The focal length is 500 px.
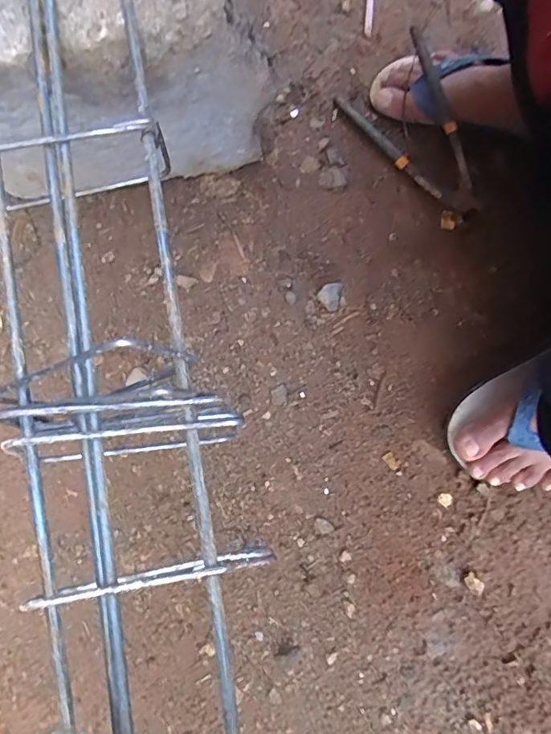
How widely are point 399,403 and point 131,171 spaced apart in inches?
15.19

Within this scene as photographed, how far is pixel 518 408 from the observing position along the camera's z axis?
0.466m

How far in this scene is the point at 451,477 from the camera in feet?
1.630

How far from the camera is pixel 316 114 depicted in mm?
595

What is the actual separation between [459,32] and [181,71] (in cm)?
40.4

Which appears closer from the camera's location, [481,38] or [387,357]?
[387,357]

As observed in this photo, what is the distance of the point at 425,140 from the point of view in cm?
57.7

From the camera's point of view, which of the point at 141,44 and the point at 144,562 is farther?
the point at 144,562

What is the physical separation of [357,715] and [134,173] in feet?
1.929

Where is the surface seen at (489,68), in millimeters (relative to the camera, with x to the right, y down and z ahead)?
(228, -318, 531)

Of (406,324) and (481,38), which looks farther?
(481,38)

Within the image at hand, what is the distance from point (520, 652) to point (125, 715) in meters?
0.366

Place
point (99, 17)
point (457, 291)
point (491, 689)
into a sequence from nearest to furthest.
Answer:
1. point (99, 17)
2. point (491, 689)
3. point (457, 291)

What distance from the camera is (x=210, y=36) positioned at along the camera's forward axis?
387 mm

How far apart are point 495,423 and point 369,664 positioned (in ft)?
0.833

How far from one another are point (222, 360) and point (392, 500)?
22.6 centimetres

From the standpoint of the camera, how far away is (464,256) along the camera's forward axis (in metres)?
0.559

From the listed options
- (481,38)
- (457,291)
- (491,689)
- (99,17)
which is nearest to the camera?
(99,17)

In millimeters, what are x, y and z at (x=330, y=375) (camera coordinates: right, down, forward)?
(59, 9, 531)

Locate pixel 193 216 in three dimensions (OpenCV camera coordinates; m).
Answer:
(-0.094, -0.173, 0.572)

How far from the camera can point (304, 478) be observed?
1.652 ft

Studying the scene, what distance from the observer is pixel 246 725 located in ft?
1.487

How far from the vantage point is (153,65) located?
0.399 m
